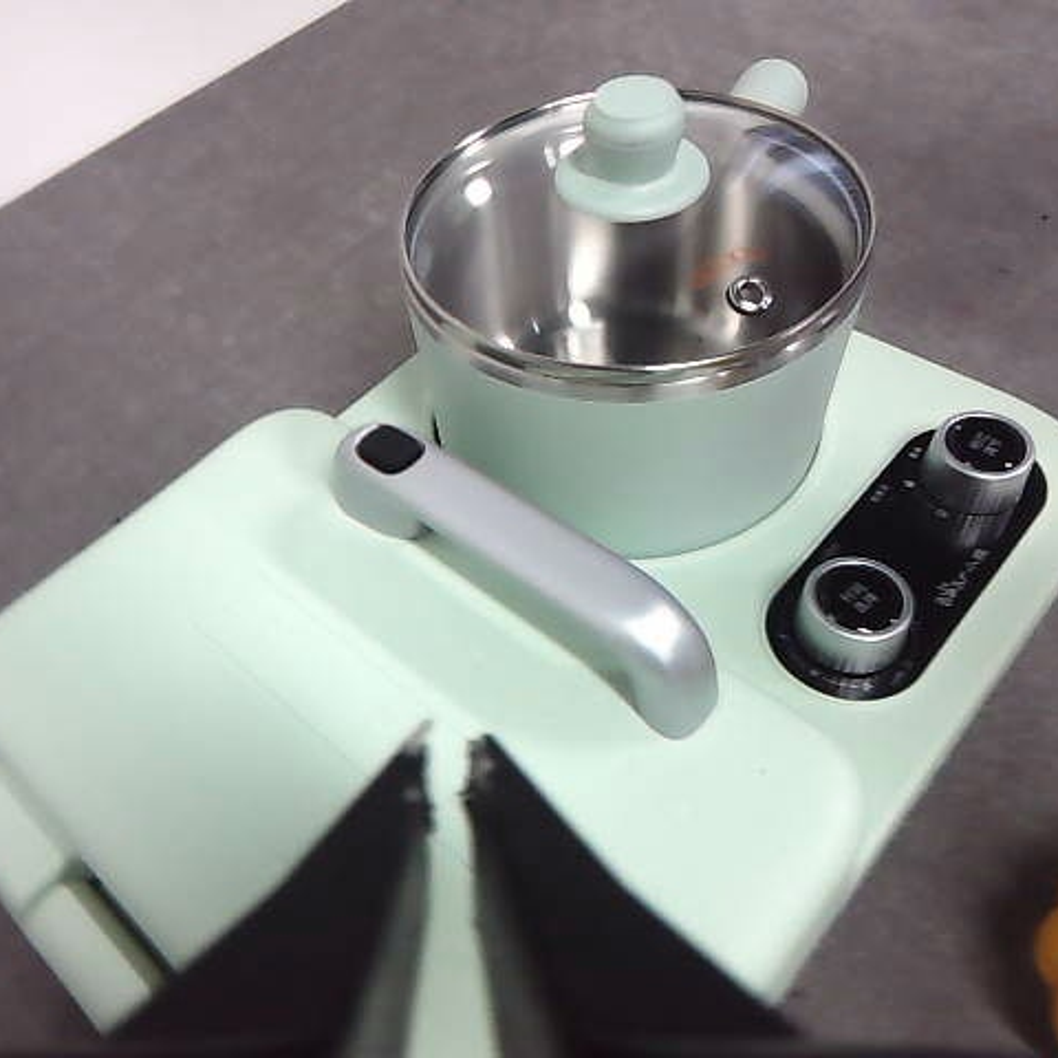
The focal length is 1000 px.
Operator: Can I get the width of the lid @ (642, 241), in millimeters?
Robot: roughly 103 millimeters
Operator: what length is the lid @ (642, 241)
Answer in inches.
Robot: I'd say 6 inches.
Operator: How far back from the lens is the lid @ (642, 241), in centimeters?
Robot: I'd estimate 33 centimeters.
